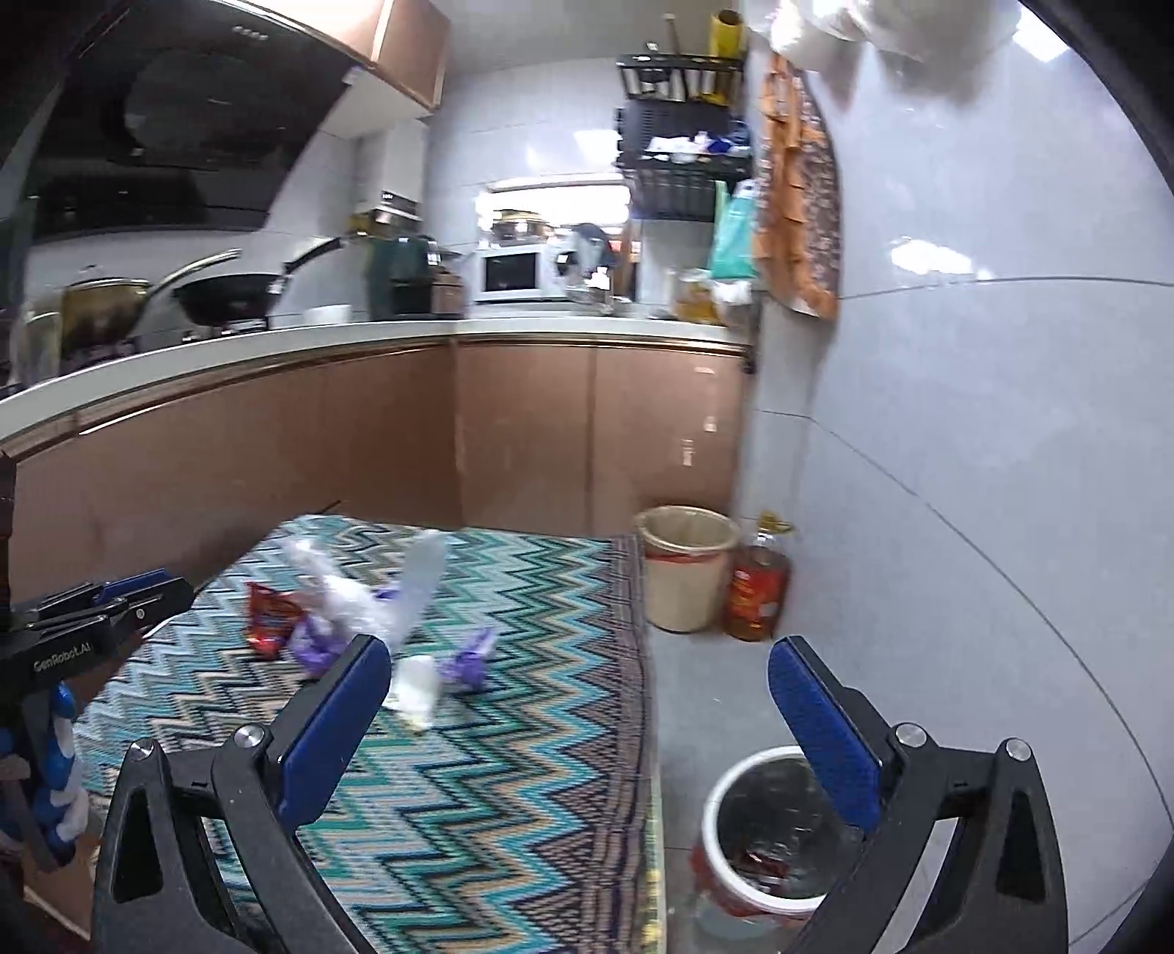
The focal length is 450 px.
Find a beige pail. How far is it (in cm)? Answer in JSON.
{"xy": [686, 569], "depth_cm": 109.3}
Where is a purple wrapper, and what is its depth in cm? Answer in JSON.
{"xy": [469, 661], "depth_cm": 37.4}
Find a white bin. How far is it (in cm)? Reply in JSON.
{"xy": [770, 830], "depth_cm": 50.8}
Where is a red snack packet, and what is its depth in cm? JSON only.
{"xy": [268, 613], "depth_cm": 39.0}
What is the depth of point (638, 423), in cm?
132.5
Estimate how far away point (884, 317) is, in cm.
58.1
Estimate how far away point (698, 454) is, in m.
1.323
